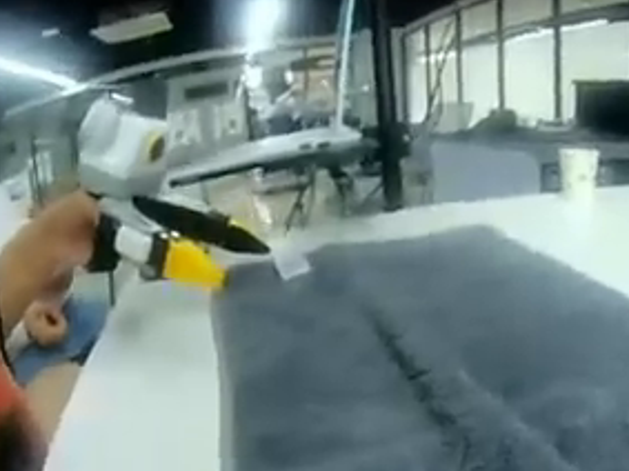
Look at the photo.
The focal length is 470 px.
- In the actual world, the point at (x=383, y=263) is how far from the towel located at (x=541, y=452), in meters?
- 0.305 m
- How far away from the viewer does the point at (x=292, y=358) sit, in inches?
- 12.2 in
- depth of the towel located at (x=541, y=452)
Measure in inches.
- 7.0 in
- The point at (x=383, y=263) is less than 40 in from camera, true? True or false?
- true
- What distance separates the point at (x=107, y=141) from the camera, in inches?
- 14.9 in
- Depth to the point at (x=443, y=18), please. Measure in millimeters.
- 5747 mm
